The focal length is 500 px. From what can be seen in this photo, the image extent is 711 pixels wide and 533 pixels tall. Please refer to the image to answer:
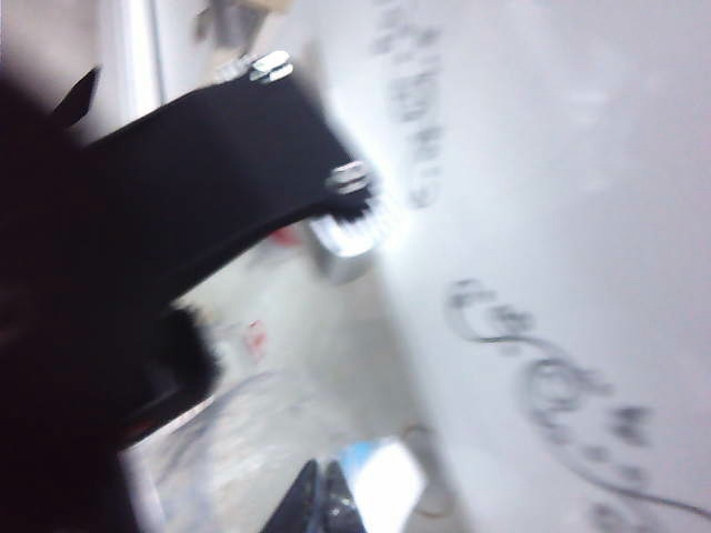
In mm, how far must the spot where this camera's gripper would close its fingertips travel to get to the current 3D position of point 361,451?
58

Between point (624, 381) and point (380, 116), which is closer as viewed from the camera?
point (624, 381)

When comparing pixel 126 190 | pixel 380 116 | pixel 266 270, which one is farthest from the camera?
pixel 266 270

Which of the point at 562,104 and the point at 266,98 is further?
the point at 266,98

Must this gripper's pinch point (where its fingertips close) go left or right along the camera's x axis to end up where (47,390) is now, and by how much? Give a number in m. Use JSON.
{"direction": "left", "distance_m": 0.065}

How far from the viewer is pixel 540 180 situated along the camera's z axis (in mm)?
112

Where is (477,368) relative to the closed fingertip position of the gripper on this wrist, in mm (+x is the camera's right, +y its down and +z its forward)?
(37, -12, 28)

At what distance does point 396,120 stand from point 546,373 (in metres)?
0.084

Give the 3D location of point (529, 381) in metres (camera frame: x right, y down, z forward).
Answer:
(0.037, 0.026, 0.113)

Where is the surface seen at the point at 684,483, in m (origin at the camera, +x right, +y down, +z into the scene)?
(0.057, 0.039, 0.089)

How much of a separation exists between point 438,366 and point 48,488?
98mm

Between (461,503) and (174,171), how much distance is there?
4.38 inches

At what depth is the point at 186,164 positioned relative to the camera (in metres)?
0.130

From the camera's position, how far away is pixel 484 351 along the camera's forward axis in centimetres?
12.2

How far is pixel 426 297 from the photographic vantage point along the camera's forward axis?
0.452 ft

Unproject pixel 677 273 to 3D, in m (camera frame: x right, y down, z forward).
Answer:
(0.056, 0.002, 0.091)

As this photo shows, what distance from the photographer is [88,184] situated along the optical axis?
5.08 inches

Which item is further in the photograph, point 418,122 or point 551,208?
point 418,122

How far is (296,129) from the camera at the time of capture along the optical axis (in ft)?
0.445

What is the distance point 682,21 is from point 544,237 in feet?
0.152

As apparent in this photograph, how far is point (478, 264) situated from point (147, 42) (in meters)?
0.482

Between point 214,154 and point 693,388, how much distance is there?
0.380 feet

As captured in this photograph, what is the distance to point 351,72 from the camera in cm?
17.1

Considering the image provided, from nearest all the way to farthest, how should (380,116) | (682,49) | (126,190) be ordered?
1. (682,49)
2. (126,190)
3. (380,116)

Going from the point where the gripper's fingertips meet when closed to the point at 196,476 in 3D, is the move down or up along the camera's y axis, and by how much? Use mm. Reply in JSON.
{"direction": "down", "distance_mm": 94}

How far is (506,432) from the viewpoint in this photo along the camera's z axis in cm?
11.7

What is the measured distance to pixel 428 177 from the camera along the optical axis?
140mm
